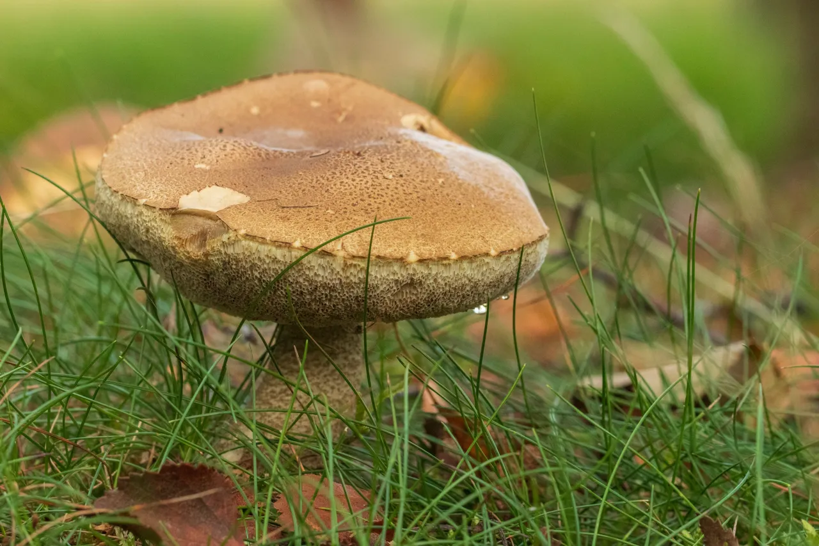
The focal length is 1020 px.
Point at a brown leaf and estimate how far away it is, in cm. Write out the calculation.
Position in the image: (178, 505)
Opposite edges: (101, 497), (237, 514)
Size in the image = sqrt((237 - 101)^2 + (514 - 497)^2) = 137 px
Real size: about 2.9 cm
Depth = focal length * real size / size in the image = 1020 * 2.9 / 137 = 21.6 cm
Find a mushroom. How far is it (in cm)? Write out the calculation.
Position in the image: (300, 203)
Opposite edges: (96, 180), (542, 259)
Size in the image = sqrt((542 - 96)^2 + (259 - 180)^2) = 453 px
Real size: about 10.4 cm
Depth = focal length * real size / size in the image = 1020 * 10.4 / 453 = 23.4 cm
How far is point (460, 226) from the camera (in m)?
0.23
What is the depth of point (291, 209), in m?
0.22
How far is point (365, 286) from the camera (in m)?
0.22
